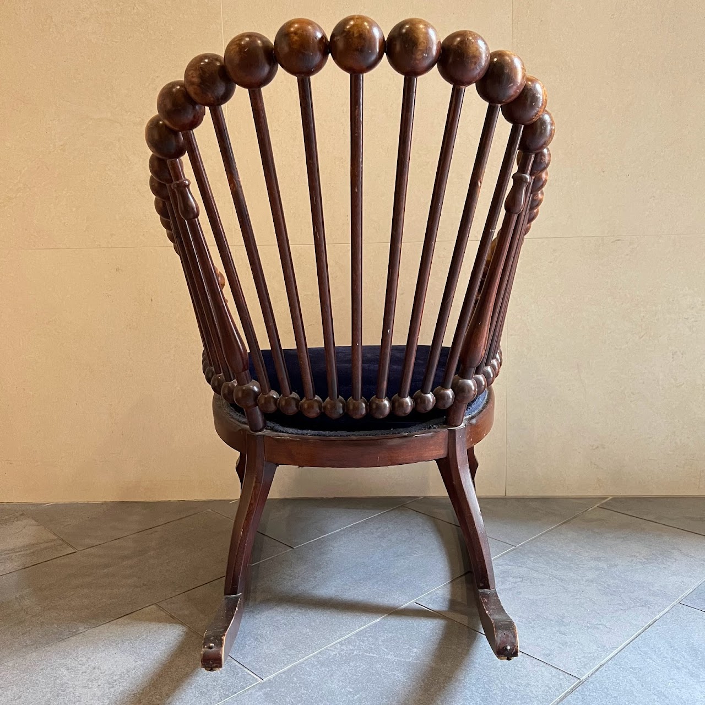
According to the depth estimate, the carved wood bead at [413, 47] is 137 cm from the camera.
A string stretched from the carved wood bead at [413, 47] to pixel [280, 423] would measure 64 cm.
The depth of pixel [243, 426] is 172 cm.
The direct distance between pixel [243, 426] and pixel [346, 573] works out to 45 cm.
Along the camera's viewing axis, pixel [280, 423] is 171 cm out.
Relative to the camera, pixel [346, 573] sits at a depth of 202 cm.
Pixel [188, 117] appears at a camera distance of 146 cm.
